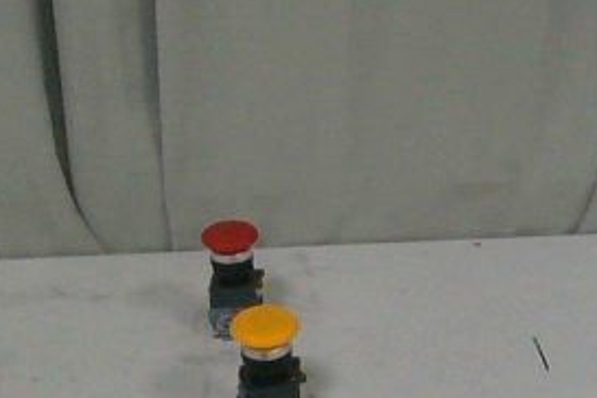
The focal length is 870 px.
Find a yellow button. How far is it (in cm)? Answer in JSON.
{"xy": [270, 326], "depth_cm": 48.3}
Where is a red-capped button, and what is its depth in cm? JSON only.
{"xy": [230, 235], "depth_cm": 58.3}
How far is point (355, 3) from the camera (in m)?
0.586
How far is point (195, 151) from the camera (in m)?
0.653
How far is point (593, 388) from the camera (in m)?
0.550
